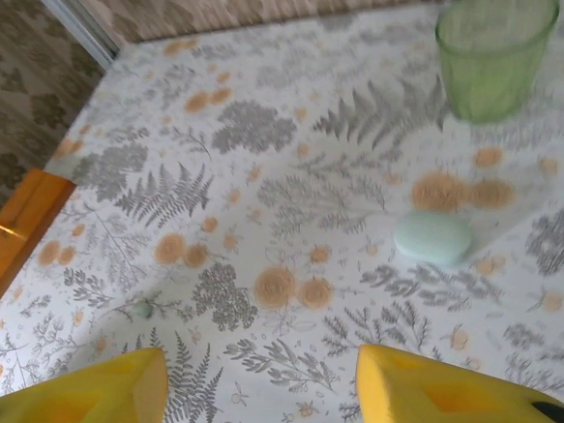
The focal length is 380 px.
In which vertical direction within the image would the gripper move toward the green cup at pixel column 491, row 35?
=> up
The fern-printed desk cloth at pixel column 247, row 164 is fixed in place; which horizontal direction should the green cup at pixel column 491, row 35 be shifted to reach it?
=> left
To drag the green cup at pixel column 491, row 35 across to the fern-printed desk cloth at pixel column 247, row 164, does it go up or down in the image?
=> down
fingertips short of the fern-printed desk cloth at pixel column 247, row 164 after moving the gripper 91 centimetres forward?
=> no
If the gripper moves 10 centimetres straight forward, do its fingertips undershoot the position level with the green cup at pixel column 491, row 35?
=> yes
